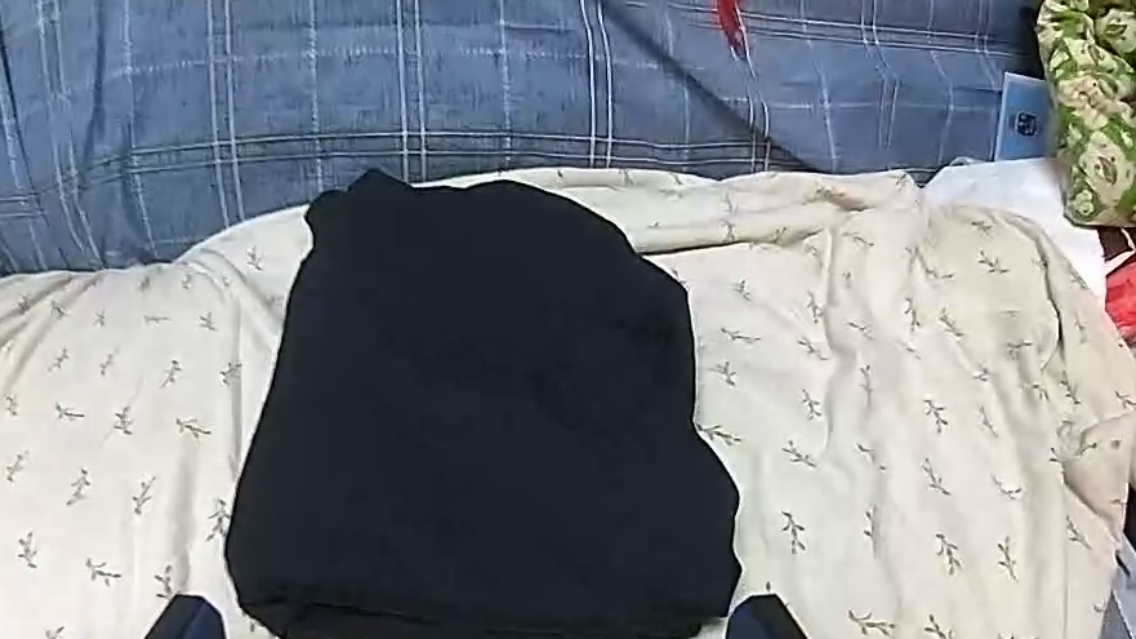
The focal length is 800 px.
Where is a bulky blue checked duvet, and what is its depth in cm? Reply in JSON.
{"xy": [290, 62], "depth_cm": 60.4}
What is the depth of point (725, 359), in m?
0.490
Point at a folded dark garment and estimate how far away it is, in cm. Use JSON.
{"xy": [484, 436], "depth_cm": 37.8}
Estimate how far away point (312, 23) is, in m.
0.596
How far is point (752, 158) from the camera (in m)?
0.661
